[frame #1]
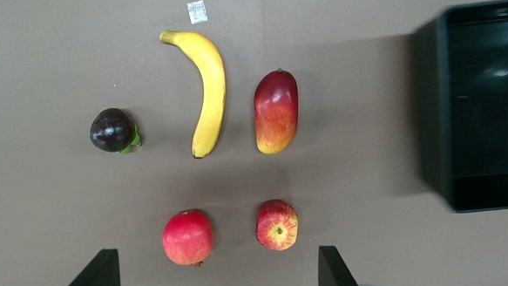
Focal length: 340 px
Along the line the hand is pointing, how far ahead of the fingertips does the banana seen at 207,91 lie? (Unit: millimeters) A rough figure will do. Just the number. 320
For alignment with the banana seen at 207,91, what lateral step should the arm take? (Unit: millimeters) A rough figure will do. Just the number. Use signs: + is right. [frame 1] -39
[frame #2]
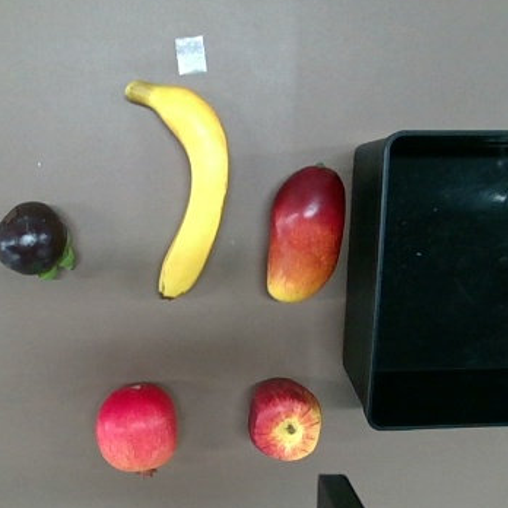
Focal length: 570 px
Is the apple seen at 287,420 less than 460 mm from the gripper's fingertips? yes
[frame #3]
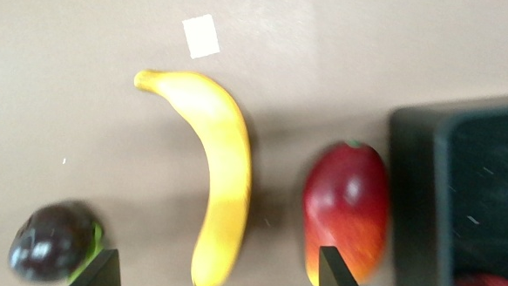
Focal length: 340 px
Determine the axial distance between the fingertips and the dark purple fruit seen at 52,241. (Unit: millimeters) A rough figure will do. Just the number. 89
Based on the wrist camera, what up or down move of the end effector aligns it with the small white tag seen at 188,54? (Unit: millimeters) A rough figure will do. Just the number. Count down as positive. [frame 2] -224
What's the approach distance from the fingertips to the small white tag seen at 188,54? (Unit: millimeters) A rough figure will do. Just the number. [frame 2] 343
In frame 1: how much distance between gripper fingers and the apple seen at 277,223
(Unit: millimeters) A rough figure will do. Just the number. 342
